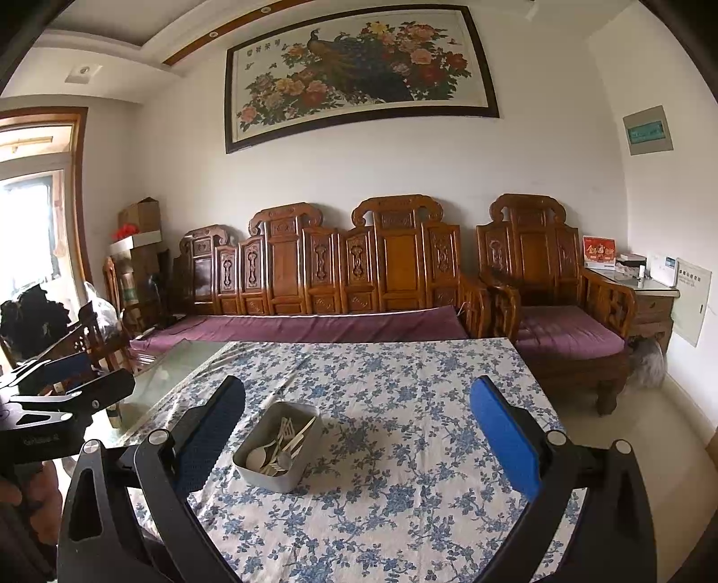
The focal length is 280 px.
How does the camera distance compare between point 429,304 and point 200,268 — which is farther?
point 200,268

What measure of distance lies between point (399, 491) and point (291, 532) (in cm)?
19.7

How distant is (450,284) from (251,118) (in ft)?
5.616

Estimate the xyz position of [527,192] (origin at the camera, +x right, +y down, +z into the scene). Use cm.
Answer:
(102.4, -66.6, 133.5)

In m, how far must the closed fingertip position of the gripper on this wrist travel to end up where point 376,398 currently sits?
0.573

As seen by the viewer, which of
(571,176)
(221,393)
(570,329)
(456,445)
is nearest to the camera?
(221,393)

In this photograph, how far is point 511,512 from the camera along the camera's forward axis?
0.967 feet

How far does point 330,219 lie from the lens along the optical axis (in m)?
1.640

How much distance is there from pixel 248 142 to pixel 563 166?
208.9 cm

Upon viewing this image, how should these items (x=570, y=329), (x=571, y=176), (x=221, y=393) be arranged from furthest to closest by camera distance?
(x=571, y=176), (x=570, y=329), (x=221, y=393)

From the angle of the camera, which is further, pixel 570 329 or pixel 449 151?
pixel 449 151

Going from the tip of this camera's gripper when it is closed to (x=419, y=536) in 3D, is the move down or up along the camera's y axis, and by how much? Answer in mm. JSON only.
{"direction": "down", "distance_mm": 317}

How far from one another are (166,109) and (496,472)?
10.124 ft

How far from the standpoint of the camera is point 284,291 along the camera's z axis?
1.699 meters

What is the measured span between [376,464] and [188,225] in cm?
216.0

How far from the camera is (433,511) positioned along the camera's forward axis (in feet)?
1.112

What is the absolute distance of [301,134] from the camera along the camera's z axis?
4.936ft

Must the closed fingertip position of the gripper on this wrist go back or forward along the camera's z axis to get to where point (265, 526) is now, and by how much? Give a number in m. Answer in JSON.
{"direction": "forward", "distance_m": 0.196}

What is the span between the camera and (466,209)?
145.9 centimetres

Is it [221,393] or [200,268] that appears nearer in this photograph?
[221,393]

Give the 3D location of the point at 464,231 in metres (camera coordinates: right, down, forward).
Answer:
(0.627, -0.420, 1.495)

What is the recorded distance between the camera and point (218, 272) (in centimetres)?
181.0

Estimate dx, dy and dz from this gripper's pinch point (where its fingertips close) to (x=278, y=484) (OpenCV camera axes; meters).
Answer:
(-0.136, 0.276, 0.259)

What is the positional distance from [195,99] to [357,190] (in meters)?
1.667

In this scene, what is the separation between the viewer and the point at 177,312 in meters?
1.886

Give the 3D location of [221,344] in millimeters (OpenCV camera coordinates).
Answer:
(-574, 173, 1057)

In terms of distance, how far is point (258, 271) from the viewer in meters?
1.732
